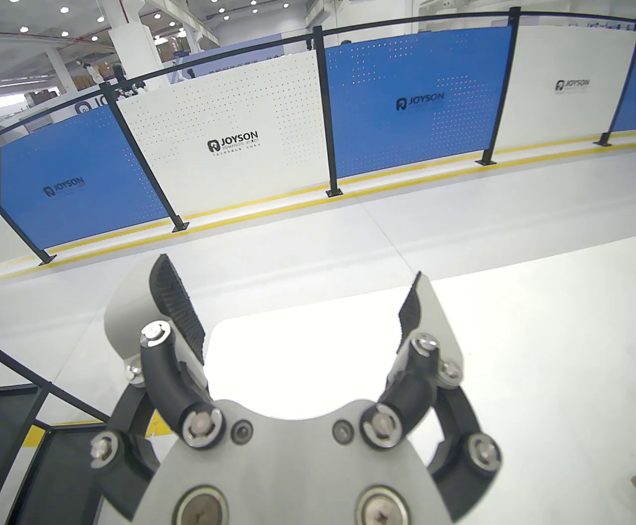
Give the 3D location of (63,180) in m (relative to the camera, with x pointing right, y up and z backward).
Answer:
(-1.896, 0.682, -1.764)

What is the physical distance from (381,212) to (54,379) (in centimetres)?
231.0

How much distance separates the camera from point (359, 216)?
177.3cm

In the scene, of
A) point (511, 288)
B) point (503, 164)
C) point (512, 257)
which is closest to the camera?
point (511, 288)

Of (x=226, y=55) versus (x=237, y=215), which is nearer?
(x=226, y=55)

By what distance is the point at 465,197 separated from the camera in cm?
171.5

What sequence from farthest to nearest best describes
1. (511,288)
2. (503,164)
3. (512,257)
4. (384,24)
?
(503,164)
(384,24)
(512,257)
(511,288)

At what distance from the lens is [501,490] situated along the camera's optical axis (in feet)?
0.75

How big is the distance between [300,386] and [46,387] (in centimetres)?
63.9

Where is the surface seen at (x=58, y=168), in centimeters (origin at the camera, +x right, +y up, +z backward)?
(-188.7, 75.3, -170.5)

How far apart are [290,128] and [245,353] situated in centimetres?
181.8

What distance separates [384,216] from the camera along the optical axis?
171.6 cm

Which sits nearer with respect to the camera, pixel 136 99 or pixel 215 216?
pixel 136 99

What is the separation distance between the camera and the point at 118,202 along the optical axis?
1.97m

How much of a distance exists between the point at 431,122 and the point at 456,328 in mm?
2092

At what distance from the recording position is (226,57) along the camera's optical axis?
1478mm

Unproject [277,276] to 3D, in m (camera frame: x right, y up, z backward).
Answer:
(-0.151, -0.066, -1.486)

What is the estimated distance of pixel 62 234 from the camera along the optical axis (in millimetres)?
2053

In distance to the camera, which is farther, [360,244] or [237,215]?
[237,215]

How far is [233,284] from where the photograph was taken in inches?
59.36

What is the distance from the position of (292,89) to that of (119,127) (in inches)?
50.23

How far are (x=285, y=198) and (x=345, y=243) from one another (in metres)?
0.84

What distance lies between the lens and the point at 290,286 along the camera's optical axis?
1406mm
